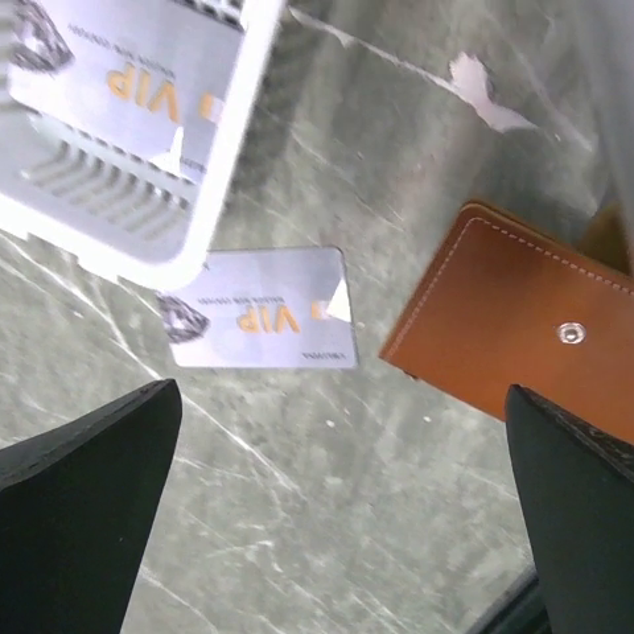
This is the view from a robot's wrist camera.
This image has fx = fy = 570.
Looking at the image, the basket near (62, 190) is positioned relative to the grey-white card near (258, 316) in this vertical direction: up.
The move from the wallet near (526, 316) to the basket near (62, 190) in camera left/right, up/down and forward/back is 16.5 centimeters to the left, 4.5 centimeters up and 0.7 centimeters forward.
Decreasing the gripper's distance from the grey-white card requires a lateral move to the left.
